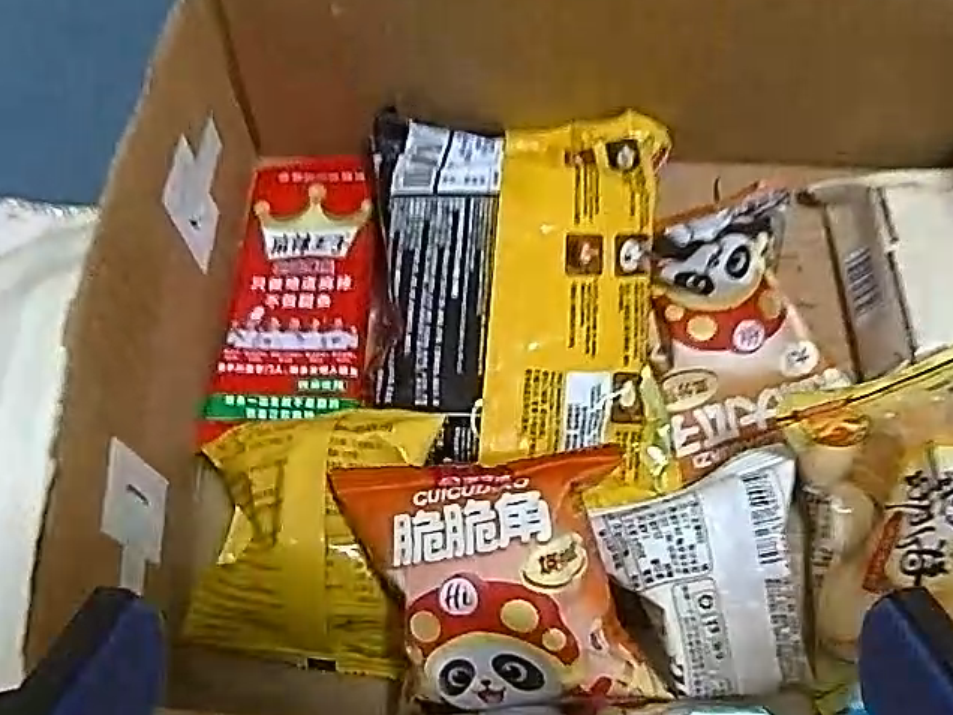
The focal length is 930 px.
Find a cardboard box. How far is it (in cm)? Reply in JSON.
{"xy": [779, 69], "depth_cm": 34.6}
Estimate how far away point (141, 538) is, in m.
0.272
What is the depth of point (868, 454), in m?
0.284
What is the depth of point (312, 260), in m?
0.355
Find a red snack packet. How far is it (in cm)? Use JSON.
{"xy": [487, 556], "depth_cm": 24.9}
